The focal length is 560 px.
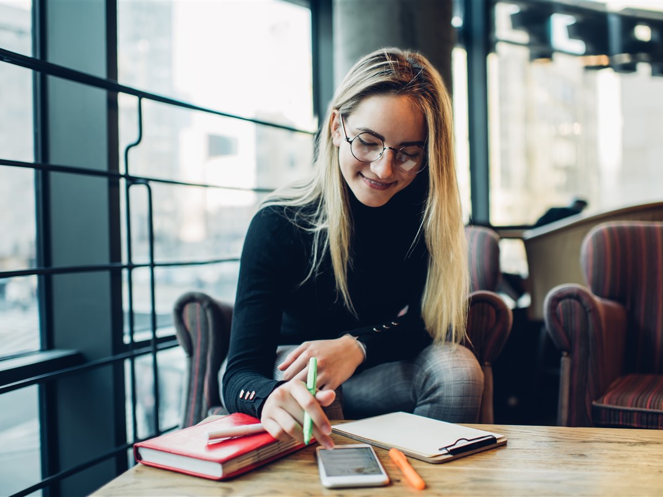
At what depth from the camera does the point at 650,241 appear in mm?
1940

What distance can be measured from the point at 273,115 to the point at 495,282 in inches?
57.7

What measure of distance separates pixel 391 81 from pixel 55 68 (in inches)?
32.1

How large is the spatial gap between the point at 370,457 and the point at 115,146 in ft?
4.64

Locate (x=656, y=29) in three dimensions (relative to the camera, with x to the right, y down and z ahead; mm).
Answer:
(2388, -1611, 4195)

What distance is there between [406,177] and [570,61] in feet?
11.9

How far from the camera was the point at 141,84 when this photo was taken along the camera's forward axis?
7.03 ft

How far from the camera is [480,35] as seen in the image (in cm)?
401

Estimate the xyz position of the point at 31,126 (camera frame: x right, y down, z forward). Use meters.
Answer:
(-0.94, -0.38, 1.75)

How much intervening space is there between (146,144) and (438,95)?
1.30m

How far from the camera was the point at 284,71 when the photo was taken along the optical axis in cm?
299

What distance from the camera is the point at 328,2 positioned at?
10.2ft

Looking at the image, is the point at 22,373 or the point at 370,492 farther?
the point at 22,373

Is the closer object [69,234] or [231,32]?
[69,234]

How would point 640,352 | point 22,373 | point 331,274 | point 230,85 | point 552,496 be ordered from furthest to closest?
point 230,85
point 640,352
point 22,373
point 331,274
point 552,496

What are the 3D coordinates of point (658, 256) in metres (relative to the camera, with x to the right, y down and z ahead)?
(1.10, 0.03, 1.93)

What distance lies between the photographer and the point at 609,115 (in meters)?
4.28

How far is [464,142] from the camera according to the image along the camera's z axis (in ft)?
13.2

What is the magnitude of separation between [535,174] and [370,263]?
320cm

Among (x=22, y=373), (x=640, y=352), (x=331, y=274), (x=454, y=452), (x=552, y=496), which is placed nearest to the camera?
(x=552, y=496)

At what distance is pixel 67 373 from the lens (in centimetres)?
148

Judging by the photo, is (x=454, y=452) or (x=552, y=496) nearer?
(x=552, y=496)

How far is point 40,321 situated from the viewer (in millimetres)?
1791
